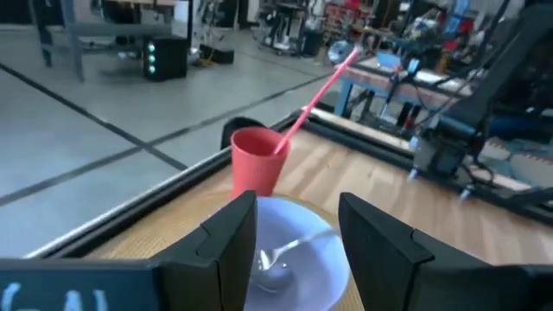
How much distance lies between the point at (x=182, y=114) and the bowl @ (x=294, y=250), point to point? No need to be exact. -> 2.84 meters.
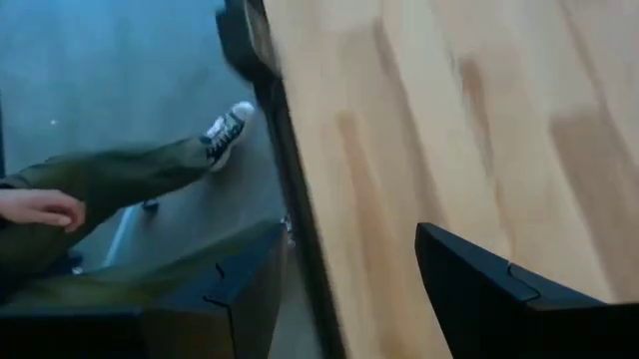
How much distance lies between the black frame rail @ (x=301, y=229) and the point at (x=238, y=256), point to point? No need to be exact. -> 0.18 meters.
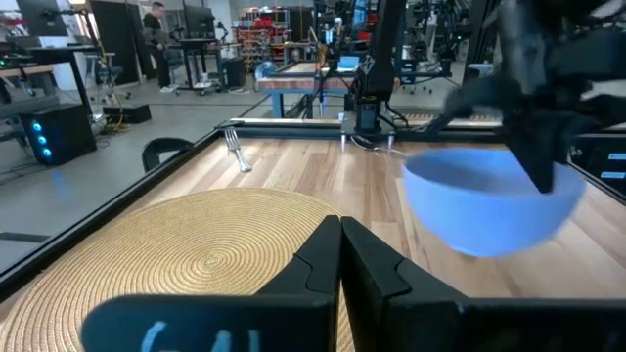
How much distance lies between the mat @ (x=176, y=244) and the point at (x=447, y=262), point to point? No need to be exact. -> 0.34 meters.
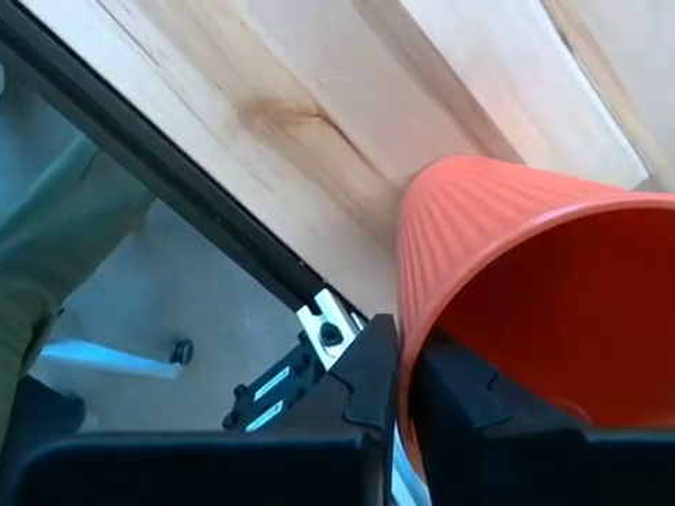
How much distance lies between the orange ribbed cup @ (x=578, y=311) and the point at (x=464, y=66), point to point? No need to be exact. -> 0.10 meters.
